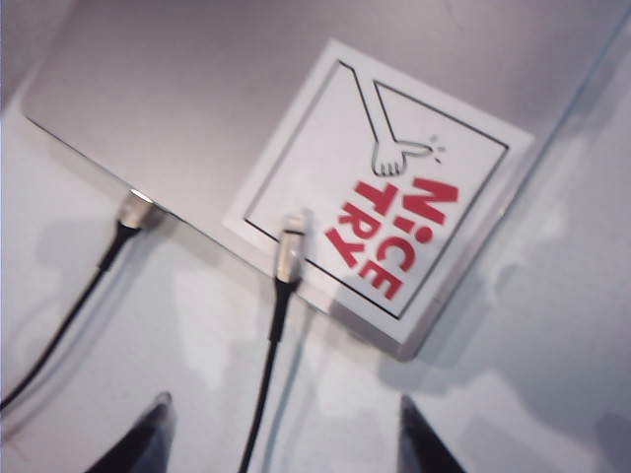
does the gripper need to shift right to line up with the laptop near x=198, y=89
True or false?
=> False.
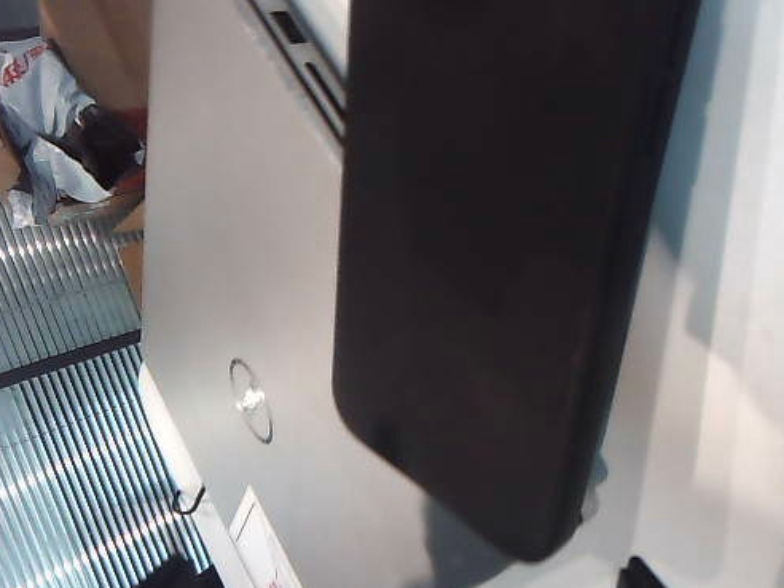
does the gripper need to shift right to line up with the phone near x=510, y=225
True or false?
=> True.
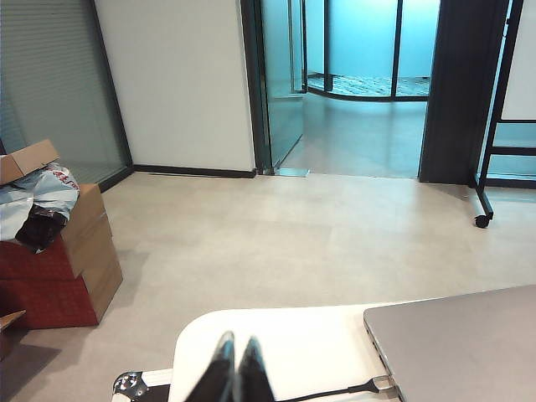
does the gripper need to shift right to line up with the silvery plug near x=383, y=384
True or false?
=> True.
